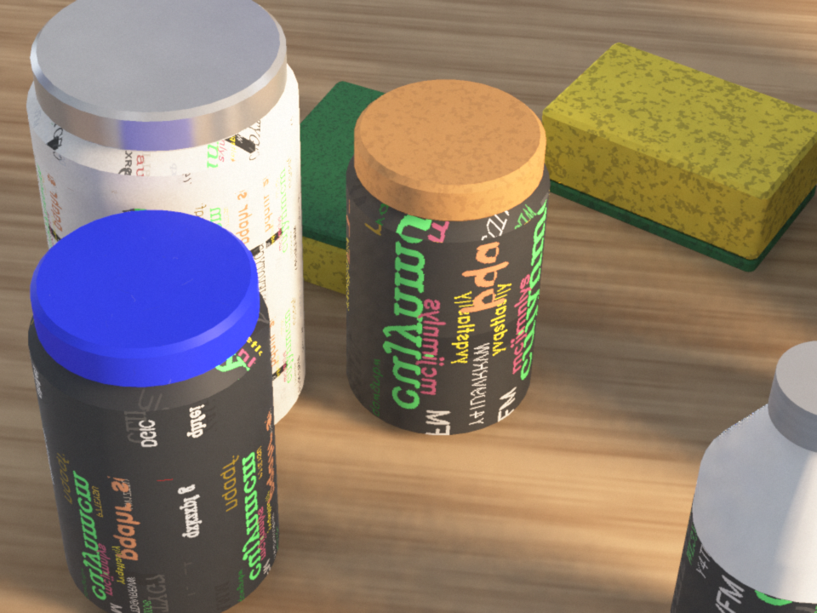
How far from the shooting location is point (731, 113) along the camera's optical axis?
0.700 meters

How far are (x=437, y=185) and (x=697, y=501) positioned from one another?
136mm

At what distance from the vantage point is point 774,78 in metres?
0.794

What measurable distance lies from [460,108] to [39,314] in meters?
0.169

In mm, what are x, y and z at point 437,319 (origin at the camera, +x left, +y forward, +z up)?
(-10, 566, -4)

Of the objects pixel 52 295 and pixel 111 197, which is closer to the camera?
pixel 52 295

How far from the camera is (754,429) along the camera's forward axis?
45.3 cm

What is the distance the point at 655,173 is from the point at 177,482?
0.276 meters

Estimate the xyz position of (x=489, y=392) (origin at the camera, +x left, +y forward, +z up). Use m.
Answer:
(-0.029, 0.595, -0.031)

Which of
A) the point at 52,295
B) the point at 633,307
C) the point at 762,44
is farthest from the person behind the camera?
the point at 762,44

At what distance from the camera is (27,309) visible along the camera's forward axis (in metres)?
0.658

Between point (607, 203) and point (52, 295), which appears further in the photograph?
point (607, 203)

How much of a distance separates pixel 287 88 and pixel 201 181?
0.048 meters

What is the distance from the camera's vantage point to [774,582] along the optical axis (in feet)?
1.477

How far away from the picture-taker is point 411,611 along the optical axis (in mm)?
551

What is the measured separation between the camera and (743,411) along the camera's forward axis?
0.625m

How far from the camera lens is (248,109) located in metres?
0.514

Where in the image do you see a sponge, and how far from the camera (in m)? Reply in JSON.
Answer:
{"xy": [682, 154], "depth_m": 0.677}
